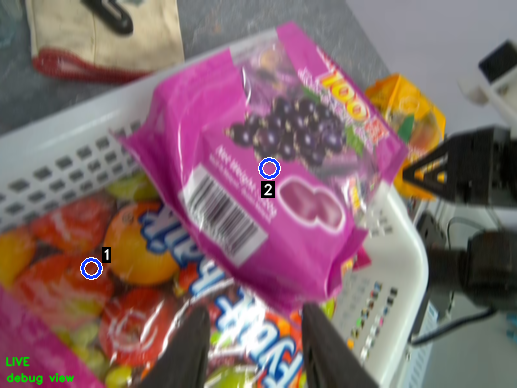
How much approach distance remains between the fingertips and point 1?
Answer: 2.7cm
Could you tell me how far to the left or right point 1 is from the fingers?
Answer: 8.9cm left
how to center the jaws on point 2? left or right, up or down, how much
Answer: 0.8cm right, 4.7cm up
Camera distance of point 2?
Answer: 11.3cm
